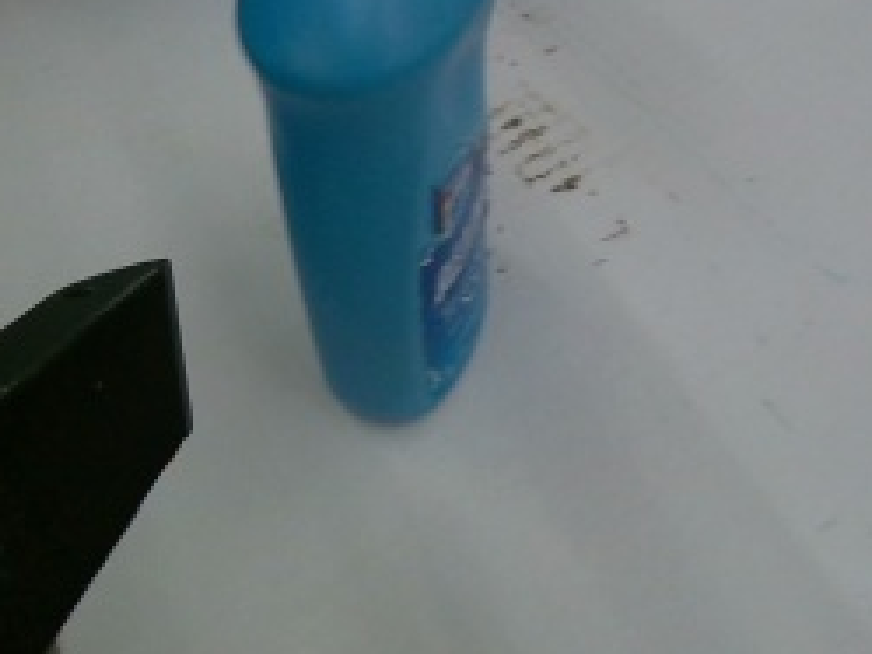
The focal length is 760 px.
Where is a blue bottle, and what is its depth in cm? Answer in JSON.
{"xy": [379, 138], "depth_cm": 16.5}
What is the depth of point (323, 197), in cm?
18.0
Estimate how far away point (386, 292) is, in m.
0.207
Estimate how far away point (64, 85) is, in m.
0.373
